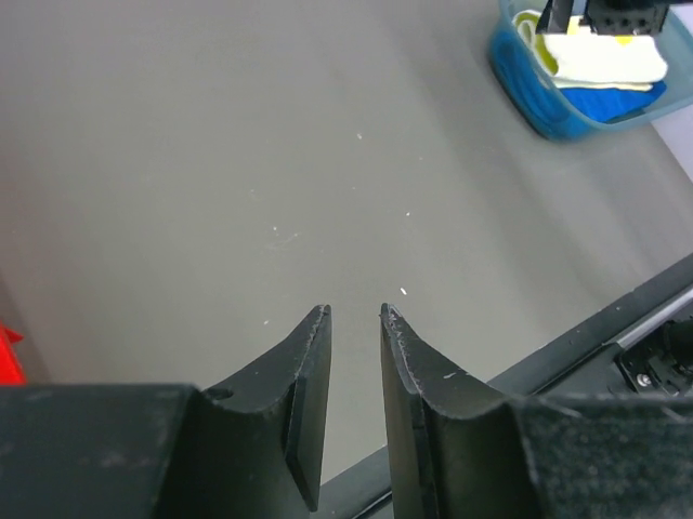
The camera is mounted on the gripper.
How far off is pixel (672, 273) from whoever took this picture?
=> 57.4cm
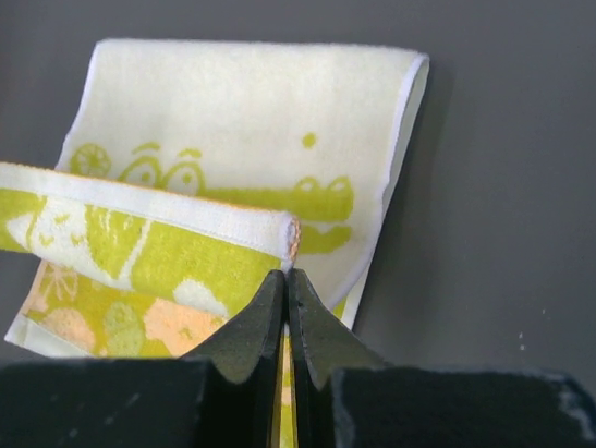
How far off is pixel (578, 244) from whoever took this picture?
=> 19.3cm
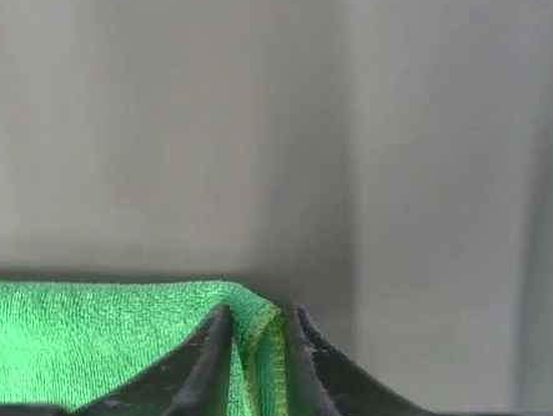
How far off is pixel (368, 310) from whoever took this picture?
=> 14.5cm
